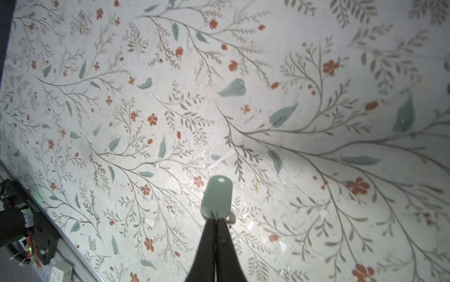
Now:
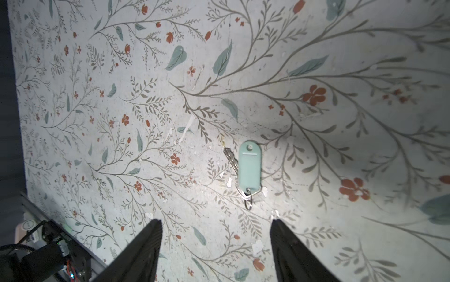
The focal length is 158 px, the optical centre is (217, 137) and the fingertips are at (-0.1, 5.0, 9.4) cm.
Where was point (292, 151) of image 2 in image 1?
[321, 223]
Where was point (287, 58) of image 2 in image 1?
[345, 144]
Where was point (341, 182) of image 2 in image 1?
[356, 265]
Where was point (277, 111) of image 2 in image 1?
[320, 183]
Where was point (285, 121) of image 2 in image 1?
[324, 196]
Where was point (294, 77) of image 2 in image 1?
[346, 162]
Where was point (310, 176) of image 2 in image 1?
[331, 250]
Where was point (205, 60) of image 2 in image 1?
[264, 106]
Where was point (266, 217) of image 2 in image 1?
[276, 268]
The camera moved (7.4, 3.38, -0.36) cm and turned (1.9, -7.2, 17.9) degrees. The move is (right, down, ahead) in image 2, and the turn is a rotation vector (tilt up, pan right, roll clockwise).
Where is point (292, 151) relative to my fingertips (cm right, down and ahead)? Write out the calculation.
Match in image 1: (321, 223)
Lens distortion: small
With the camera's turn undone = (321, 223) rotated by (-1.9, 7.2, -17.9) degrees = (380, 195)
Shift in x = 380 - 292 = 88 px
Pixels from centre = 380 - 217 = 163 px
Depth = (focal length * move right - pixels from centre * move ahead) / shift = (158 * 7.4 - 163 * (-0.36)) / 88 = (1169.2 - (-58.68)) / 88 = 1227.88 / 88 = 14.0 cm
Right of the camera = (x - centre x) * depth / focal length = (292 - 217) * 14.0 / 158 = 6.6 cm
Down from the camera = (y - centre y) * depth / focal length = (151 - 137) * 14.0 / 158 = 1.2 cm
From the fingertips = (right, down, depth) - fingertips = (6.6, 1.2, 14.0) - (-0.1, 5.0, 9.4) = (6.7, -3.8, 4.6) cm
Between the fingers? no
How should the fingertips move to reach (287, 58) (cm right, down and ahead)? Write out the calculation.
Match in image 1: (345, 144)
Lens distortion: small
With the camera's turn undone = (345, 144) rotated by (-1.9, 7.2, -17.9) degrees = (377, 103)
Shift in x = 377 - 287 = 90 px
Pixels from centre = 377 - 217 = 160 px
Depth = (focal length * move right - pixels from centre * move ahead) / shift = (158 * 7.4 - 160 * (-0.36)) / 90 = (1169.2 - (-57.6)) / 90 = 1226.8 / 90 = 13.6 cm
Right of the camera ~ 6.2 cm
Down from the camera ~ -6.5 cm
From the fingertips = (right, down, depth) - fingertips = (6.2, -6.5, 13.6) - (-0.1, 5.0, 9.4) = (6.3, -11.5, 4.2) cm
Between the fingers? no
